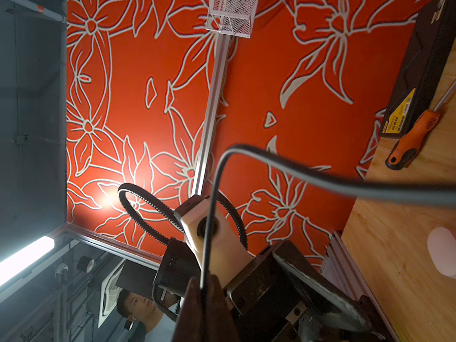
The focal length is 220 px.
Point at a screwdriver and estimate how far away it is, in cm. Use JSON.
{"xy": [404, 151], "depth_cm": 39.7}
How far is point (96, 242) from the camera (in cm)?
83.5
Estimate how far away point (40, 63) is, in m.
2.386
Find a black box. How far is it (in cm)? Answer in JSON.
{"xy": [439, 16], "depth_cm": 38.7}
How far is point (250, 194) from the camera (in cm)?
68.3
